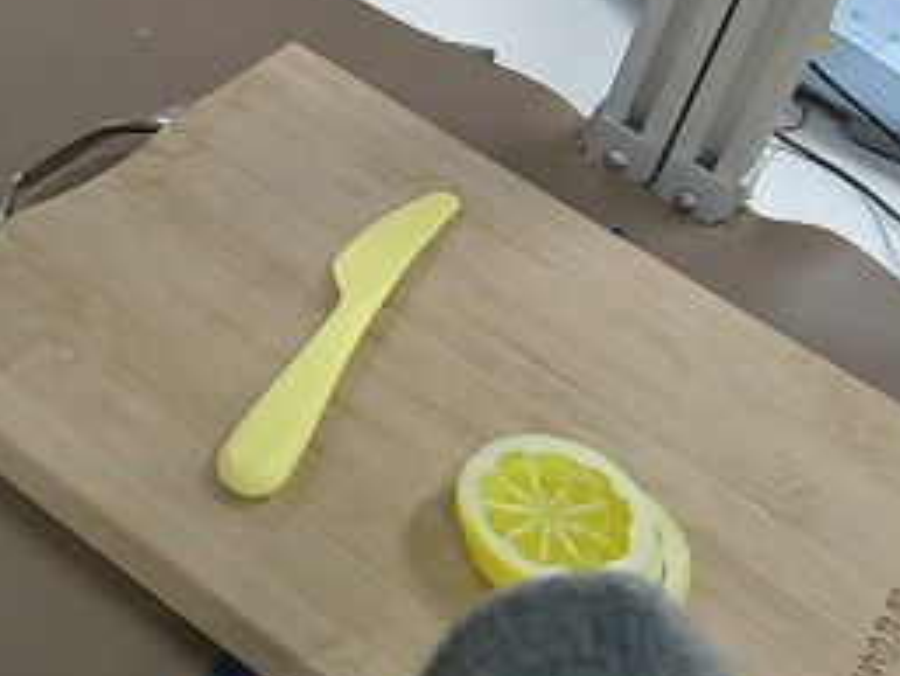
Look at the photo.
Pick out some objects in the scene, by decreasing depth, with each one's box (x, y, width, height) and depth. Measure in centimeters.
yellow plastic knife: [217, 193, 242, 304]; 49.2 cm
yellow lemon slice: [455, 434, 207, 151]; 47.4 cm

